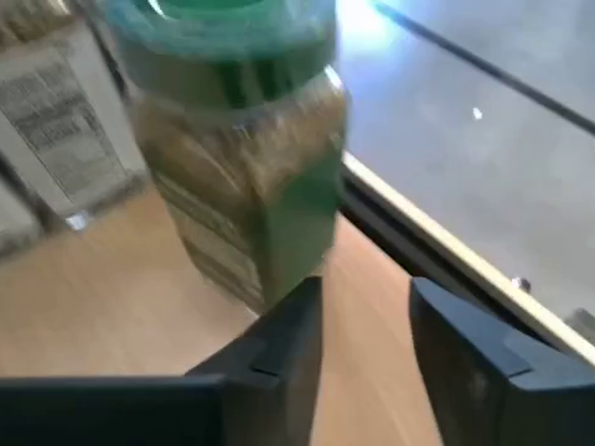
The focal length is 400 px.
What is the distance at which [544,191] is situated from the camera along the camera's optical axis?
4.105ft

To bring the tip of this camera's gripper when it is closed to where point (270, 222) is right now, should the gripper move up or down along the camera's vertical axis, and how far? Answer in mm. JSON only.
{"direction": "up", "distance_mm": 19}

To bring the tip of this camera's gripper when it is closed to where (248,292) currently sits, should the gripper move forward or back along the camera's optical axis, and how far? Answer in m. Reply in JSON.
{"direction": "forward", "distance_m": 0.031}

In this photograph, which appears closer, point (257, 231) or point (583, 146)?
point (257, 231)

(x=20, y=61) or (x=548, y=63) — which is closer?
(x=20, y=61)

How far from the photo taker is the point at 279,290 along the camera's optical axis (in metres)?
0.130

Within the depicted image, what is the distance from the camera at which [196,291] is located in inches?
6.21

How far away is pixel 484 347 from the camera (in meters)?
0.065

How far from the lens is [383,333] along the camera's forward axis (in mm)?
146

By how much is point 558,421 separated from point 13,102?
154mm

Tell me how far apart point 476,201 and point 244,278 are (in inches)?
49.14

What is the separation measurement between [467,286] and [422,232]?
0.112 feet

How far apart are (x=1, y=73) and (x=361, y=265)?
13.2cm

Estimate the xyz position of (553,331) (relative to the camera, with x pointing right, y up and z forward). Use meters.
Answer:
(0.113, -0.048, 0.168)

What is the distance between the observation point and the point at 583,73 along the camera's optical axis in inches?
64.16

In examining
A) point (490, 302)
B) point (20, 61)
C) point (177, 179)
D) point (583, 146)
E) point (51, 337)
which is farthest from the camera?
point (583, 146)

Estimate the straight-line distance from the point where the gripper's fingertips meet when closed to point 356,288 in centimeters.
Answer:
5.0

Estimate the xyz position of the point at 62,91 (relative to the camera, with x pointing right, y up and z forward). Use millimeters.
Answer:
(-74, 42, 133)

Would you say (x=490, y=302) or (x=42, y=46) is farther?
(x=490, y=302)

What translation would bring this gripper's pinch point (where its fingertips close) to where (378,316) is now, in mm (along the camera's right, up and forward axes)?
(11, -16, 43)

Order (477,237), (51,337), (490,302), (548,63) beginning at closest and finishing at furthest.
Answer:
(51,337) → (490,302) → (477,237) → (548,63)

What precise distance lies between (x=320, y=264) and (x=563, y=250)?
1.238m

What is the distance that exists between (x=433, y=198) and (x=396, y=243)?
1.112 meters

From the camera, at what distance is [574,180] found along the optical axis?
1279mm

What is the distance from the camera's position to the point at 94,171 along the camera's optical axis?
0.527 feet

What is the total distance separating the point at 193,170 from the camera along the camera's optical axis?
3.60 inches

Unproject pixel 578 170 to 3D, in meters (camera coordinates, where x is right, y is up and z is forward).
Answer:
(0.968, 0.182, 1.305)
